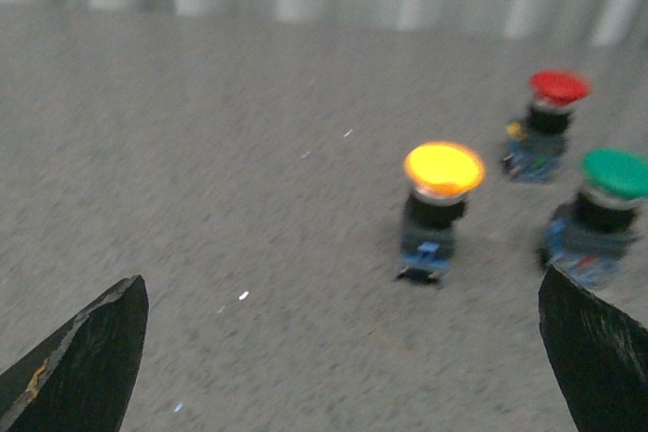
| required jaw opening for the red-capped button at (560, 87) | 3.6 centimetres. |
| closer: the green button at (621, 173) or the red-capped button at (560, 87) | The green button. |
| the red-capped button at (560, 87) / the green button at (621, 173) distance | 9.8 centimetres. |
